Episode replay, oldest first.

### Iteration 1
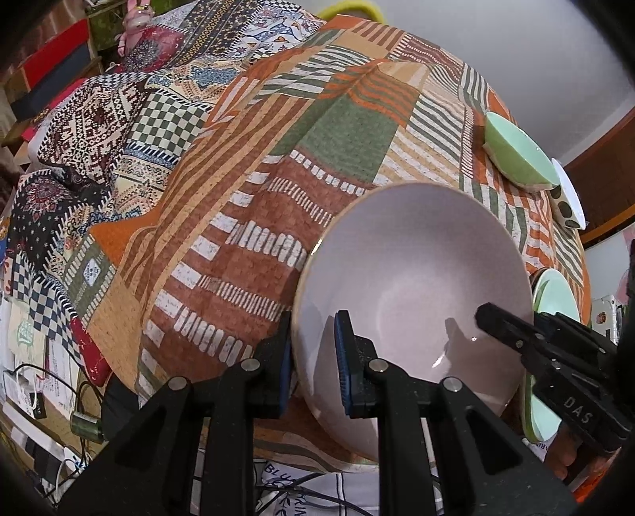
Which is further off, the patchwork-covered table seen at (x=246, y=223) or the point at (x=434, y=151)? It would be the point at (x=434, y=151).
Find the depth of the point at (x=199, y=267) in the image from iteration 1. It's roughly 15.3 cm from the lens.
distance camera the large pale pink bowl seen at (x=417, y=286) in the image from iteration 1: Roughly 15.5 cm from the viewpoint.

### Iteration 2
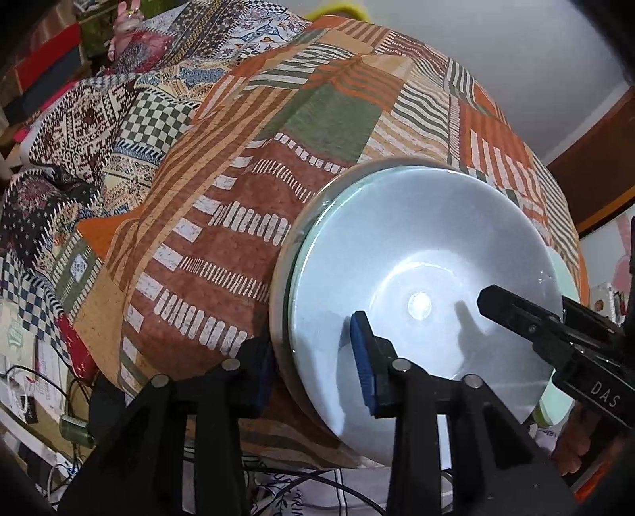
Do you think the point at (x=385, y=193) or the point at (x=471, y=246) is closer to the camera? Pretty sure it's the point at (x=385, y=193).
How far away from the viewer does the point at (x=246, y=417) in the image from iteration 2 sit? Looks like 6.4 cm.
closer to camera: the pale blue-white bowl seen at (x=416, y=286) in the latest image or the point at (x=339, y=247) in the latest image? the point at (x=339, y=247) in the latest image
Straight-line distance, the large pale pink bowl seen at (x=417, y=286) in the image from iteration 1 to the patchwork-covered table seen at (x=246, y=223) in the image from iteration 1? 12.3 cm or so.
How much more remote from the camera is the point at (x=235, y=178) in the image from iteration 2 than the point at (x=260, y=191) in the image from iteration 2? It's 2.3 cm farther away.
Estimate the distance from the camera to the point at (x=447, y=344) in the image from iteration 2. The point at (x=447, y=344) in the image from iteration 2 sits about 13.0 cm away.
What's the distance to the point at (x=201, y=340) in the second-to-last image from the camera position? Roughly 13.0 cm.
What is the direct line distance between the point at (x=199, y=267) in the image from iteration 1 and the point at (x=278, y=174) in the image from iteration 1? Approximately 8.6 cm.
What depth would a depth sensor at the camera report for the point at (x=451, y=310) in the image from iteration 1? 15.1 cm.
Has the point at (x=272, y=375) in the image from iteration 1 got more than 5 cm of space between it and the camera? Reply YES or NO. YES
